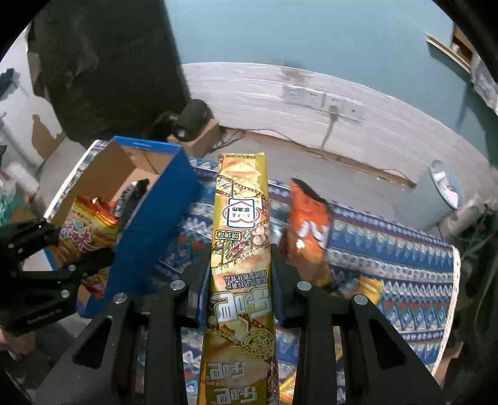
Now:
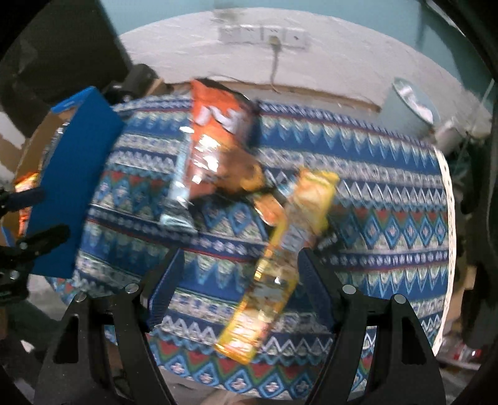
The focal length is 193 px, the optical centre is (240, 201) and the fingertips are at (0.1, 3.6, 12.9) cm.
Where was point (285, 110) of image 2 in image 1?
[353, 216]
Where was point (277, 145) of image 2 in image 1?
[341, 247]
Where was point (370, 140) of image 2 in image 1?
[407, 246]
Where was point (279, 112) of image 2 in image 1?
[348, 217]
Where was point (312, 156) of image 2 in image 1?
[364, 259]
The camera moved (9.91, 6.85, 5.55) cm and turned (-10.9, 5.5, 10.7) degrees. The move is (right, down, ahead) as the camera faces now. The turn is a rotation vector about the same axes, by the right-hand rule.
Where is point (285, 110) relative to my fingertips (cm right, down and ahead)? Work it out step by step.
Same point in image 1: (353, 216)
Lens distortion: too large to triangulate
Depth: about 25.6 cm
Right of the camera: about 6.5 cm
Down from the camera: about -13.4 cm
From the fingertips = (right, down, depth) - fingertips = (6.5, -13.4, 25.6) - (0.1, 3.6, 12.9) = (6.4, -17.0, 12.7) cm
If I closed now, would that point be between the fingertips? no
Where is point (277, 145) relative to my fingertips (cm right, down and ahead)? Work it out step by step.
Same point in image 1: (341, 247)
Lens distortion: too large to triangulate
Depth: about 25.8 cm
Right of the camera: about 5.1 cm
Down from the camera: about -7.8 cm
From the fingertips = (right, down, depth) - fingertips = (5.1, -7.8, 25.8) - (0.1, 3.6, 12.9) = (5.0, -11.4, 12.9) cm
If I closed now, would that point be between the fingertips? no
